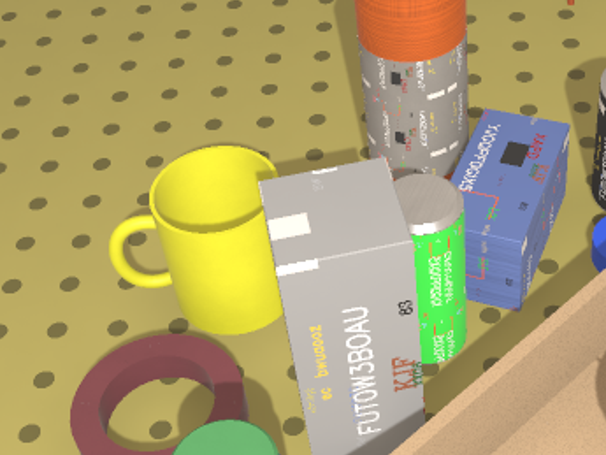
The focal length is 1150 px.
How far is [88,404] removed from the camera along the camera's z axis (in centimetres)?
75.6

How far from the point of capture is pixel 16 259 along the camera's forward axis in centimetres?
89.4

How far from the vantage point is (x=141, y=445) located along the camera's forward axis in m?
0.758

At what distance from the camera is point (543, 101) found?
955 mm

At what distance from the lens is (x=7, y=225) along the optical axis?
3.025 feet

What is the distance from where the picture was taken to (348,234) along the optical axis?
0.604m

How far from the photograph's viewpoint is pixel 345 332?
63.7 centimetres

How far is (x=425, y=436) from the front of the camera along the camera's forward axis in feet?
2.124
